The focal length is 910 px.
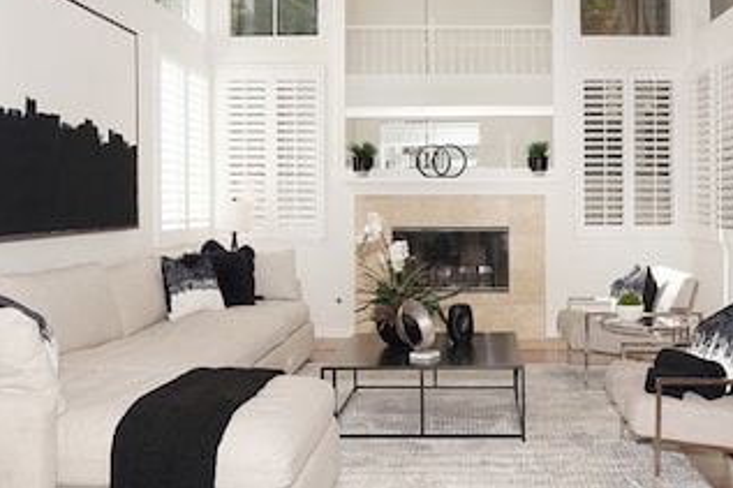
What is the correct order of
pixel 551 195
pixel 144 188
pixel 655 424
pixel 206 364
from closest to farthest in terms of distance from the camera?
pixel 655 424
pixel 206 364
pixel 144 188
pixel 551 195

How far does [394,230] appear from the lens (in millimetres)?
9048

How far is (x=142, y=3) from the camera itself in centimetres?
712

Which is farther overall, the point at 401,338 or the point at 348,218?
the point at 348,218

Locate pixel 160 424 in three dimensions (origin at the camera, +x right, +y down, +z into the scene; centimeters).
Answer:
(-72, 63, 331)

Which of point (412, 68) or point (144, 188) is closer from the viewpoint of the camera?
point (144, 188)

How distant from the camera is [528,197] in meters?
8.87

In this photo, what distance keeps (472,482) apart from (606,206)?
5081 mm

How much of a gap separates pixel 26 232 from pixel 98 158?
1129 mm

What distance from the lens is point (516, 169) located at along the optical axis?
911 centimetres

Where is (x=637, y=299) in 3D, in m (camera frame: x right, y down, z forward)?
(1.99, 0.41, 6.60)

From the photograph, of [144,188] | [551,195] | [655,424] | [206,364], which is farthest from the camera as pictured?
[551,195]

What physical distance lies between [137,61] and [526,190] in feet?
12.7

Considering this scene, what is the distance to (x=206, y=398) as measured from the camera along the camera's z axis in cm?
352

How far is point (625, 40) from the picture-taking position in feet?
28.6

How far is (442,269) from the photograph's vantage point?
29.7 feet

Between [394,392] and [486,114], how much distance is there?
3.80 metres

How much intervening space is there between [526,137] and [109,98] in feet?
16.0

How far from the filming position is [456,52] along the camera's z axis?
10.0 meters

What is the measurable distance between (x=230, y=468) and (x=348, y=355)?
2.19m

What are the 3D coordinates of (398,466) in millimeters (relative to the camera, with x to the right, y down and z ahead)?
(167, 1096, 4579)

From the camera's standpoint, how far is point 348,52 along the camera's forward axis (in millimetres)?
9976
